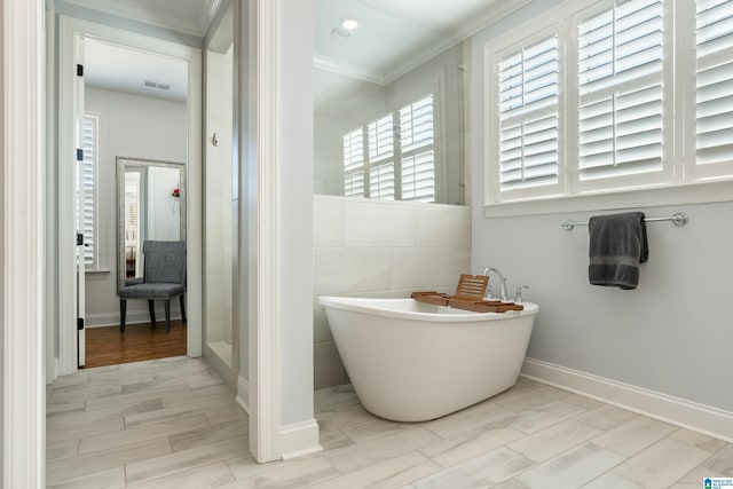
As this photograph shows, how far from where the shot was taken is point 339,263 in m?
2.53

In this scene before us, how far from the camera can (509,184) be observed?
286 cm

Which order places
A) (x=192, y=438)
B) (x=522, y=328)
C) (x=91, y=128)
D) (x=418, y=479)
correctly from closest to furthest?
(x=418, y=479) < (x=192, y=438) < (x=522, y=328) < (x=91, y=128)

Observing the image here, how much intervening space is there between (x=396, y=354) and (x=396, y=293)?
35.2 inches

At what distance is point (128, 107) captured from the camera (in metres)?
4.84

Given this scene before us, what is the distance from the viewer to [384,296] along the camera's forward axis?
2.71 metres

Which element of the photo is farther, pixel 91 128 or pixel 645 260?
pixel 91 128

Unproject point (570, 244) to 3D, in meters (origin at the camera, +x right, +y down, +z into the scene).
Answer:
(1.23, 0.00, 2.47)

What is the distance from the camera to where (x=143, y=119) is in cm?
493

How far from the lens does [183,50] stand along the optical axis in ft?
10.8

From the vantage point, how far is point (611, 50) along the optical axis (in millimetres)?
2268

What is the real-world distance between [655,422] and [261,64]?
8.02 feet

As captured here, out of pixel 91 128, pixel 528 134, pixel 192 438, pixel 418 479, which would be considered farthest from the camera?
pixel 91 128

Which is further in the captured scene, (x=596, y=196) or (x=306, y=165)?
(x=596, y=196)

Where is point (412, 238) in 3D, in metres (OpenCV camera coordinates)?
(0.32, -0.04, 2.86)

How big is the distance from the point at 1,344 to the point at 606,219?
2559mm

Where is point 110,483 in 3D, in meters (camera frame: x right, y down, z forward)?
(-0.93, 0.87, 1.50)

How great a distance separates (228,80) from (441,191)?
1947mm

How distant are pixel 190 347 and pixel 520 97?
308 cm

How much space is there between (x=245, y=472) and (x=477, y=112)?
271 centimetres

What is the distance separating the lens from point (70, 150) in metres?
2.85

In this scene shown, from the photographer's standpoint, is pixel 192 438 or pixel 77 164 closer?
pixel 192 438

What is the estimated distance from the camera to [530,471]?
5.12 feet
